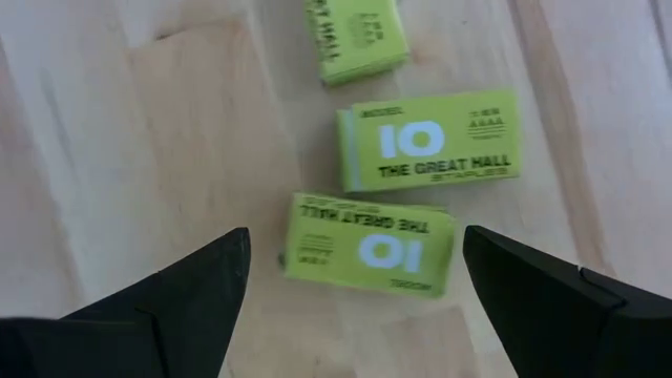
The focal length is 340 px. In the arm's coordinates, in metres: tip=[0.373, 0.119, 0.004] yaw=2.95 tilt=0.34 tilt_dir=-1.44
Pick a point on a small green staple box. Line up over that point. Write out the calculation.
Small green staple box: at (418, 142)
Going straight down, the gripper lands at: (368, 246)
Gap right in the image ≈ 0.015 m
Gap up in the image ≈ 0.033 m
Image right, in the arm's axes = (cos(yaw), sin(yaw)) = (cos(2.95), sin(2.95)) = (-0.982, 0.190)
Image up, in the arm's axes = (-sin(yaw), cos(yaw)) = (-0.190, -0.982)
Move = gap right * image right + gap up * image up = 0.015 * (-0.982, 0.190) + 0.033 * (-0.190, -0.982) = (-0.021, -0.030) m
New position = tip + move = (0.373, 0.119) + (-0.021, -0.030) = (0.352, 0.089) m
Length of the move = sqrt((-0.021)^2 + (-0.030)^2) = 0.037 m
Lined up before the move (within 0.02 m)? 0.037 >= 0.02, so no
